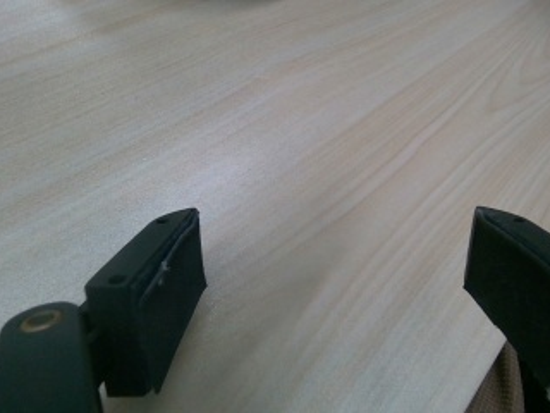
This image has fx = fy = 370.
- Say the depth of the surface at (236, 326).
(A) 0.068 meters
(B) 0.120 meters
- B
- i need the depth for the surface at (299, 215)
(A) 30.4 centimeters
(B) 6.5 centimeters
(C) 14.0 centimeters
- C
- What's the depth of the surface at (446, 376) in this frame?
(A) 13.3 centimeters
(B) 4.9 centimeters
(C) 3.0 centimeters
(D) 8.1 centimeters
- A
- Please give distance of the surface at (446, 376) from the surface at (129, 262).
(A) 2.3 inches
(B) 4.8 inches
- B
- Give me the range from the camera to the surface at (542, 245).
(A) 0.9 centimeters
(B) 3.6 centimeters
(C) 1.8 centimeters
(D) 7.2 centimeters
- D
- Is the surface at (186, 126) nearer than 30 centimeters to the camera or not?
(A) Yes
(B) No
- A
